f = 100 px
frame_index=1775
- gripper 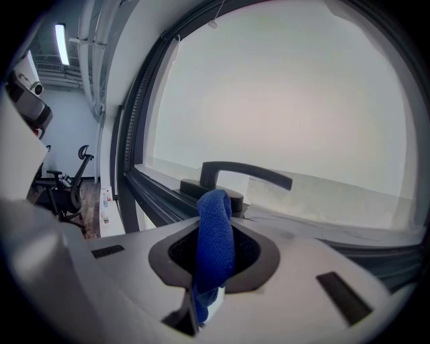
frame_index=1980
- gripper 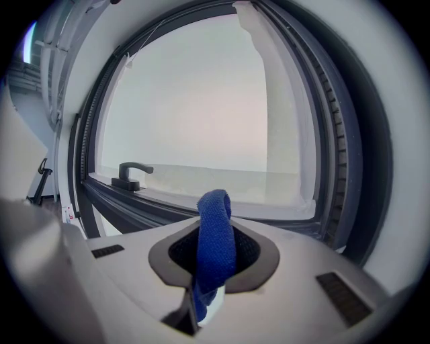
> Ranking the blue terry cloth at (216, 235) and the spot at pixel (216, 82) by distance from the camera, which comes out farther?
The spot at pixel (216, 82).
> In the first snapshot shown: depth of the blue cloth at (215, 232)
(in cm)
About 7.0 cm.
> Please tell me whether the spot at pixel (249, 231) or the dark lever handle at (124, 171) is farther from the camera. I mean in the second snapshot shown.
The dark lever handle at (124, 171).
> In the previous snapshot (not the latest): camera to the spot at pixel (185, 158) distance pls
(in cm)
About 22.9 cm.
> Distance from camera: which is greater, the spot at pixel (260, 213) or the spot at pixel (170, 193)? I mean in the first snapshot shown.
The spot at pixel (170, 193).
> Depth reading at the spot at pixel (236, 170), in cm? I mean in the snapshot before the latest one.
About 12.7 cm.
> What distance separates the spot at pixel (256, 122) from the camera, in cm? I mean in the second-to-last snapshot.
About 13.7 cm.
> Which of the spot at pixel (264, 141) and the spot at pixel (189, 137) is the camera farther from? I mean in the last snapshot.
The spot at pixel (189, 137).
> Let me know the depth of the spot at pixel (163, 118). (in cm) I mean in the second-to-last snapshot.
About 30.4 cm.
